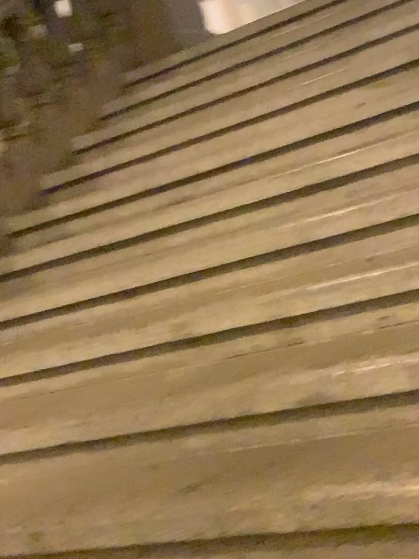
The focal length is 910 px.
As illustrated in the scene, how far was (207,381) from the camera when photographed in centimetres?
243

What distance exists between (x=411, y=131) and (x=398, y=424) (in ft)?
4.21

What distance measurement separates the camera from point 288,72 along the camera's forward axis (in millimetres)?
4005

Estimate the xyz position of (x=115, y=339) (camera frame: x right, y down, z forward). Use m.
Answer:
(-0.30, 0.19, 2.86)

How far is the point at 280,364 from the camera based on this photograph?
7.53 feet

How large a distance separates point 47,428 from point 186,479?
26.0 inches

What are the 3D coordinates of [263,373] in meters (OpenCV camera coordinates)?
(0.14, 0.24, 2.31)

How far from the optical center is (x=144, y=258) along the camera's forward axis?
3198 millimetres

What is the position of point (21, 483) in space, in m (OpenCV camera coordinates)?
(-0.50, 0.55, 2.43)

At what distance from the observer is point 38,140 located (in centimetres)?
439

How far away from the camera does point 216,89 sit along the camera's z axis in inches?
166

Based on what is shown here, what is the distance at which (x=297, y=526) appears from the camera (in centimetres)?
184

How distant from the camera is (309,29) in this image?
4302 millimetres

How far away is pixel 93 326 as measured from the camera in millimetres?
2997
